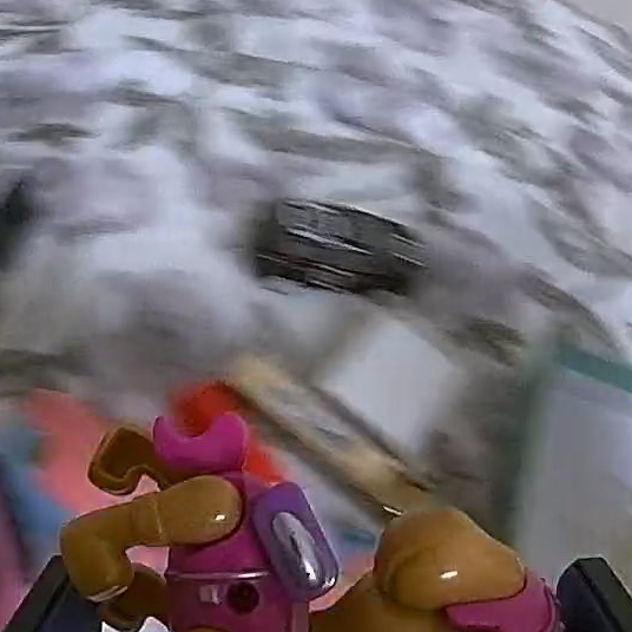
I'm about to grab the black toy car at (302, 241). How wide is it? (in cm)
about 3.3 cm
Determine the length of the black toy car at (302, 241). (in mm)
about 71 mm
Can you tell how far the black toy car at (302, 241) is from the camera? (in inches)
about 10.8 in
